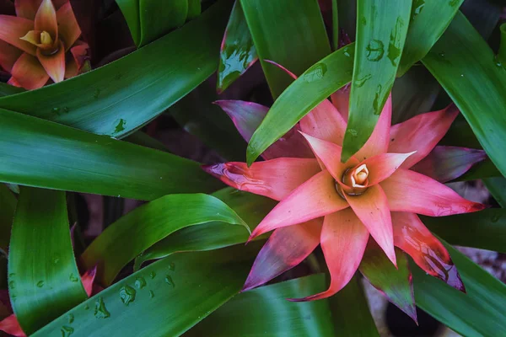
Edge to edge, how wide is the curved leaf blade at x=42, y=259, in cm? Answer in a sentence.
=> A grasp on the curved leaf blade at x=42, y=259 requires a jaw opening of about 4.3 cm.
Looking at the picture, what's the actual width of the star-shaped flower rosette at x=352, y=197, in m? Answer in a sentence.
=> The span of the star-shaped flower rosette at x=352, y=197 from edge to edge is 0.184 m.
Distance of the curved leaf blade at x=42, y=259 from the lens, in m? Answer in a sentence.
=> The z-distance from the camera to the curved leaf blade at x=42, y=259 is 0.422 m.
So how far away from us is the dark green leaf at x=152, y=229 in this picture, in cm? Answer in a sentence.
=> The range from the camera to the dark green leaf at x=152, y=229 is 42.3 cm.
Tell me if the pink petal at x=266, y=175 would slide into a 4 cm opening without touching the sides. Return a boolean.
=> True
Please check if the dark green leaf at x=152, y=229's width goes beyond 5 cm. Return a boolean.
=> False
